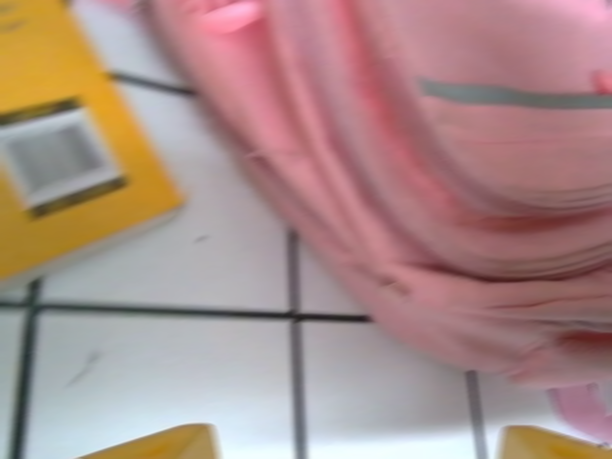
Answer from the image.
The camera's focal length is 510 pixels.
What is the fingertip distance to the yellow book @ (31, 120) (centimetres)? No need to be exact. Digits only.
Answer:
16
